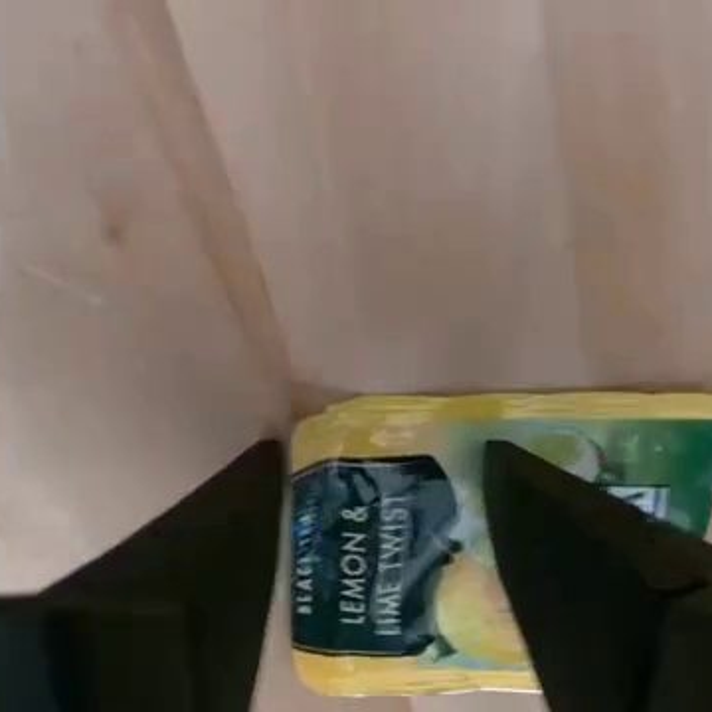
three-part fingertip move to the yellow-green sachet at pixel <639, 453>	Right by 4.0 centimetres, up by 0.7 centimetres, back by 0.6 centimetres
